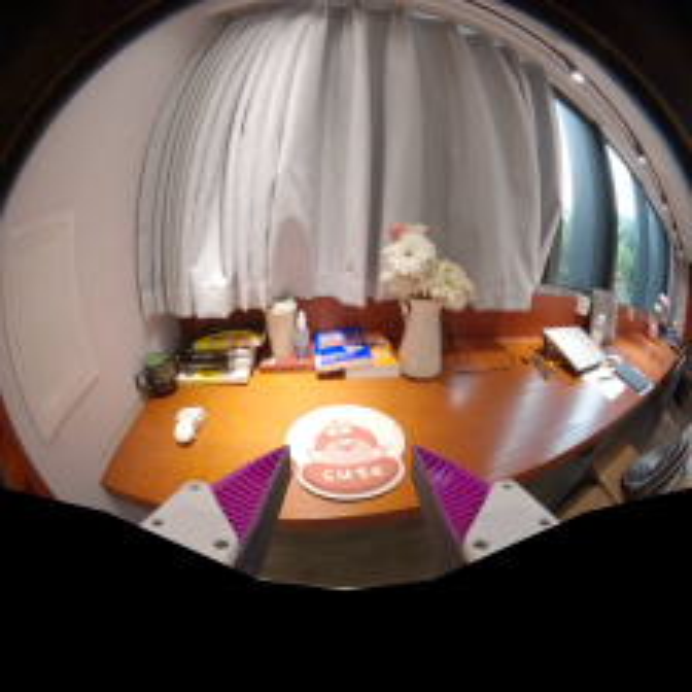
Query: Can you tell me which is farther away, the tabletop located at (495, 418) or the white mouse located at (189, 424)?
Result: The tabletop
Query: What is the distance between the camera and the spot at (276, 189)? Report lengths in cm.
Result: Roughly 53.9 centimeters
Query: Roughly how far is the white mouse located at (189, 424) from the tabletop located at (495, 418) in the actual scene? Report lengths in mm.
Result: Roughly 678 millimeters
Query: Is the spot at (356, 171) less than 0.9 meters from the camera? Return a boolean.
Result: True
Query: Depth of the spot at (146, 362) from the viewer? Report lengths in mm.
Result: Roughly 557 millimeters
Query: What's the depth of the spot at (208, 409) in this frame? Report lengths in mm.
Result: Roughly 570 millimeters
